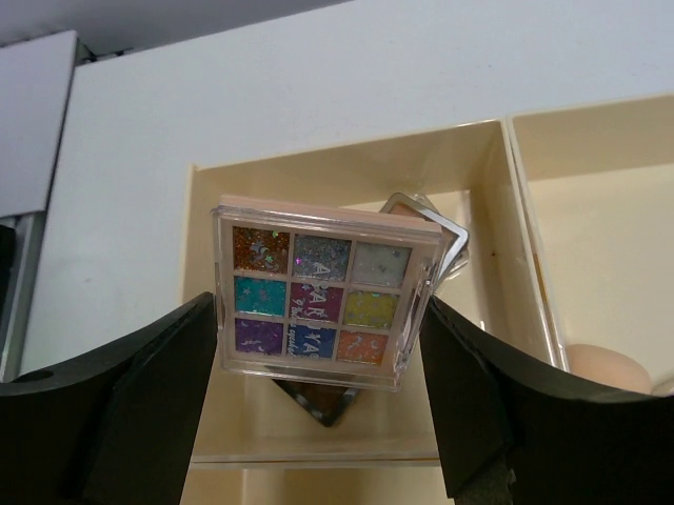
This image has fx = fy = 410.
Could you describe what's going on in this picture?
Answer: Two dark gripper fingers are holding a clear-lidded palette of glittery colours above a cream tray. Something flat and partly hidden lies in the tray below. More cream compartments sit alongside on a white surface, and one on the right holds a rounded peach object.
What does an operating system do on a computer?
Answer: It manages the computer's hardware and lets other programs run on it.
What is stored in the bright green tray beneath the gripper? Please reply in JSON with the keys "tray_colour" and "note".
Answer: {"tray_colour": "cream", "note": "The tray beneath the gripper is cream, not bright green, and at least one flat case is lying in it."}
Which has the larger distance to the camera, the square multicolour palette near (316, 300) or point (605, 285)?
Answer: Point (605, 285) sits farther back.
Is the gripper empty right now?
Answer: No, it's holding something.
